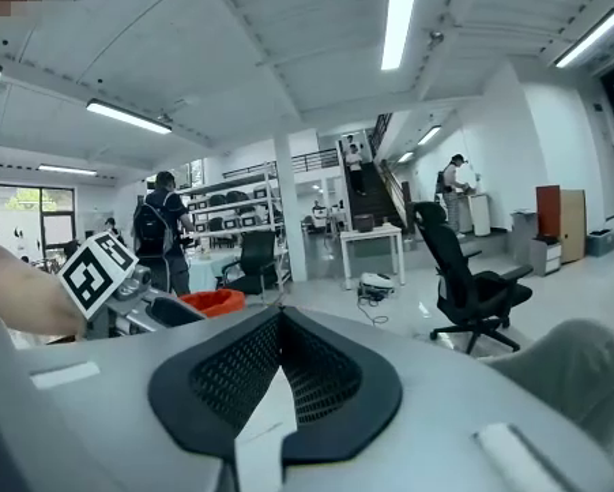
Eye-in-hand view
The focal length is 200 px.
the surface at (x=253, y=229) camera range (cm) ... 322
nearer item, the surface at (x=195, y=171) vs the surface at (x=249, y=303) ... surface at (x=249, y=303)
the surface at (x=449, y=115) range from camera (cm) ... 346
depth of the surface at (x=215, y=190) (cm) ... 349
